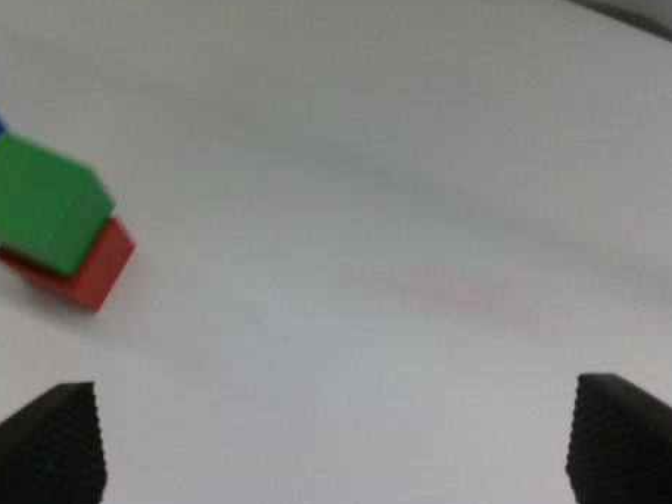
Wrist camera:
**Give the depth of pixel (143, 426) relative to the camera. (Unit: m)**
It's 0.387 m away.

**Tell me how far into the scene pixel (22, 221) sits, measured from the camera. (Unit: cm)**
33.0 cm.

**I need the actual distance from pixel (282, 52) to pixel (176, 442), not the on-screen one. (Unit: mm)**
They're about 280 mm apart.

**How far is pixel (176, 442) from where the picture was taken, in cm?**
I'd estimate 38.6 cm.

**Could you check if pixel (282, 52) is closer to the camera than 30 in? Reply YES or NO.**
YES

